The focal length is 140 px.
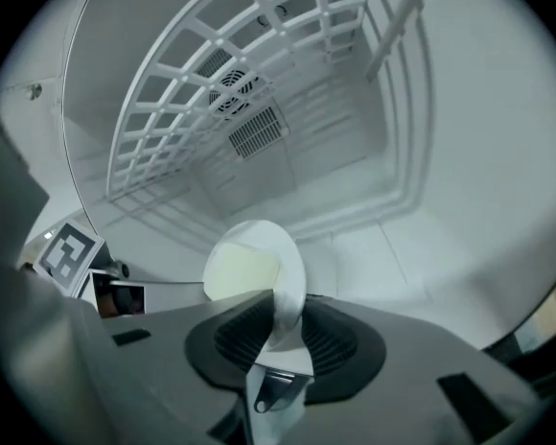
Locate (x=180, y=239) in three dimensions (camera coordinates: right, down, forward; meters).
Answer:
(-0.173, 0.030, 0.231)

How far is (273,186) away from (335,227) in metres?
0.119

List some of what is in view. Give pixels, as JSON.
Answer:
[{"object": "food", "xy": [237, 270]}, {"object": "plate", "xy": [287, 262]}, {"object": "white wire shelf", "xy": [185, 82]}]

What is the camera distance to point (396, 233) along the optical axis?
0.424ft

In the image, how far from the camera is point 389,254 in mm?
116

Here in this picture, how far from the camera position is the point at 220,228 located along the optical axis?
30.7cm

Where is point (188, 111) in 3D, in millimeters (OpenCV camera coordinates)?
(-82, -99, 100)

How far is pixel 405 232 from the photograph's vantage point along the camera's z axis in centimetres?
12.1

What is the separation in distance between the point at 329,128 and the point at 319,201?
0.108 meters

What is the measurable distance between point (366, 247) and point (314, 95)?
0.675 feet

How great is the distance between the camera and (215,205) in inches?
11.57

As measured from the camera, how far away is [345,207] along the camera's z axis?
20.9cm

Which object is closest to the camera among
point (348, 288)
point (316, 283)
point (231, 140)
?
point (348, 288)

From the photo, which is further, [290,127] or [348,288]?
[290,127]

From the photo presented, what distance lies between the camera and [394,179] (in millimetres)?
162

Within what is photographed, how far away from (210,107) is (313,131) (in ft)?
0.439

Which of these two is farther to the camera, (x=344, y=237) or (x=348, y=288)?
(x=344, y=237)

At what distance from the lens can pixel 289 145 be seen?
0.198 meters
